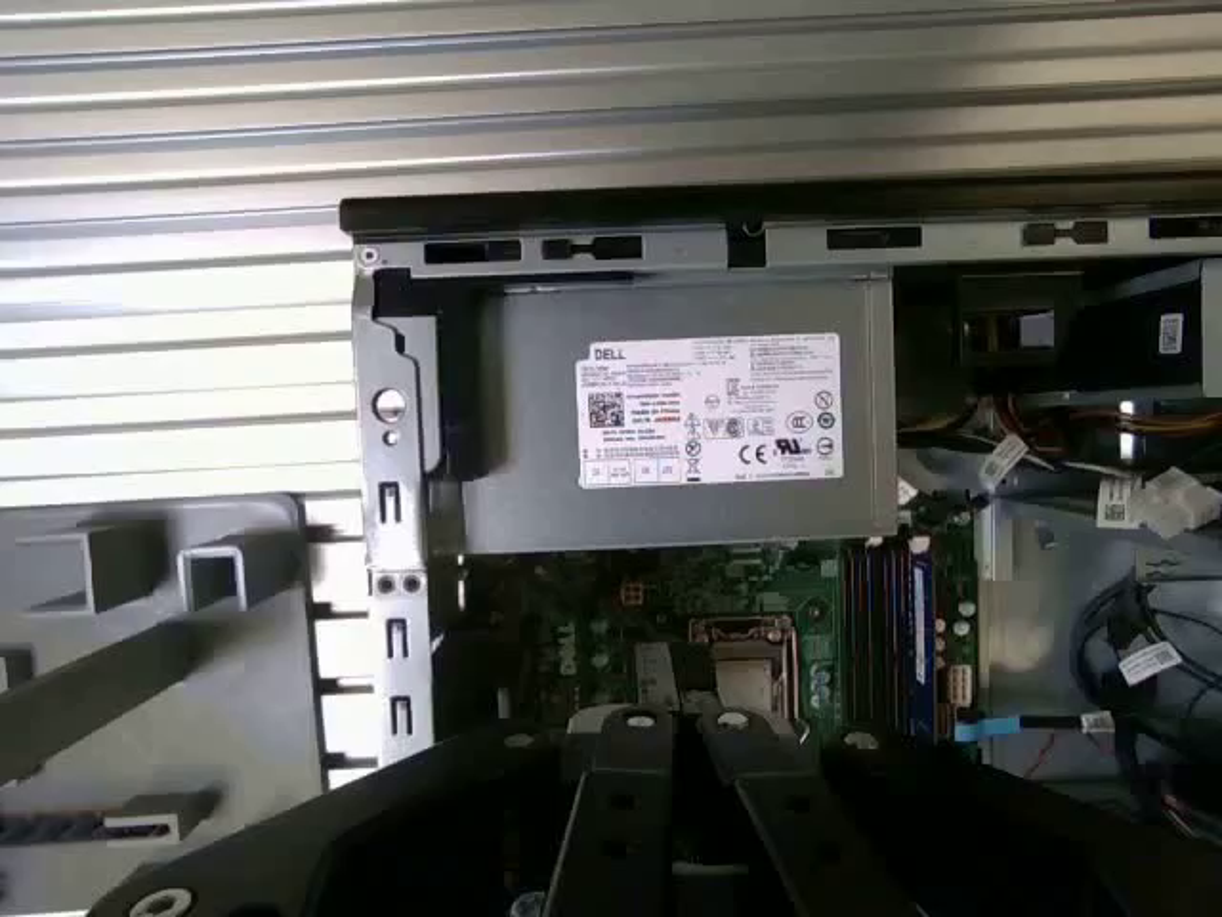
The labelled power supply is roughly eight centimetres across.
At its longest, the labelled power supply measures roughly twelve centimetres.
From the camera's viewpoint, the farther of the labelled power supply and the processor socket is the processor socket.
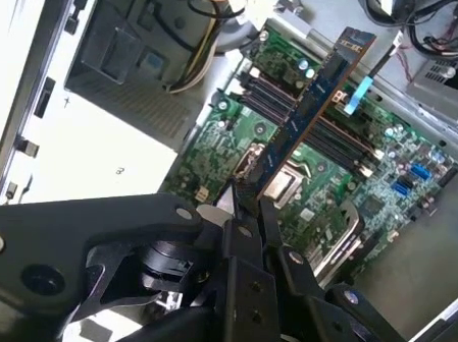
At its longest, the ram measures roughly seven centimetres.
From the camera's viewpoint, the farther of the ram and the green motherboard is the green motherboard.
